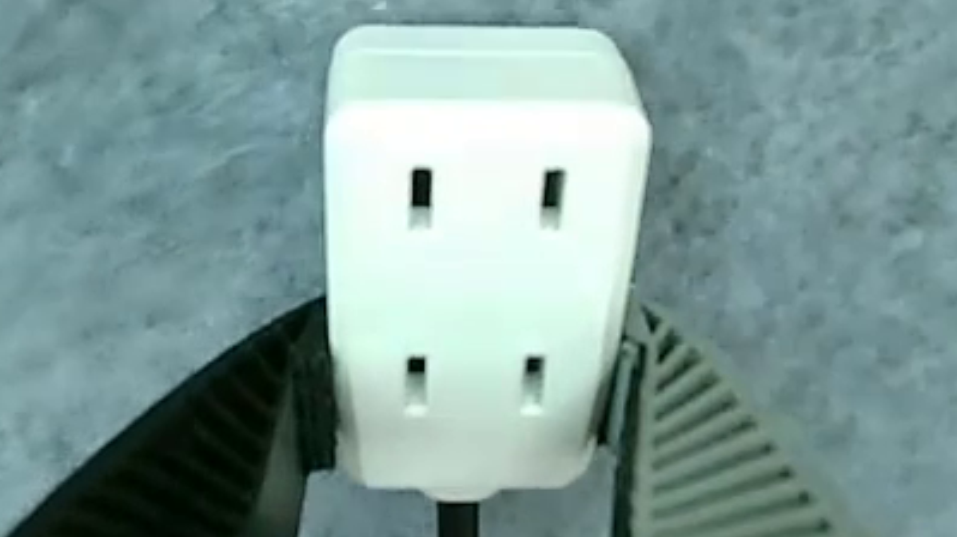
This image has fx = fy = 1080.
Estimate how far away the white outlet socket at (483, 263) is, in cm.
11.0
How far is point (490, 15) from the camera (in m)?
0.112
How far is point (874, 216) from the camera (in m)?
0.130
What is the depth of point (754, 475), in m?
0.097
